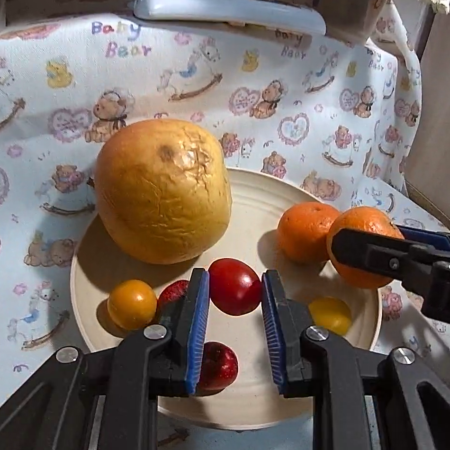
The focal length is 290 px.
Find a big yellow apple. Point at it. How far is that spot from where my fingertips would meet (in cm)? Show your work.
Where the fingertips would meet: pixel (230, 277), depth ≈ 13.1 cm
Big yellow apple: pixel (162, 192), depth ≈ 13.4 cm
Forward = object depth − fingertip depth = 13.4 − 13.1 = 0.3 cm
Right of the fingertips ≈ -3.2 cm
Down from the fingertips ≈ -4.0 cm
Straight-line distance = √(forward² + right² + down²) = √(0.3² + (-3.2)² + (-4.0)²) = 5.1 cm
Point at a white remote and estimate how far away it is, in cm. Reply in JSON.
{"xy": [229, 9], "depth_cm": 15.4}
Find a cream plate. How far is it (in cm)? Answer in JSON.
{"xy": [257, 189], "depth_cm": 24.4}
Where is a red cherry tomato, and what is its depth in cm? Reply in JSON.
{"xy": [236, 286], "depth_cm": 11.6}
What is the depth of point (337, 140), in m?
0.28
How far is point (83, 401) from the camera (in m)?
0.05
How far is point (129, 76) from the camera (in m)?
0.16
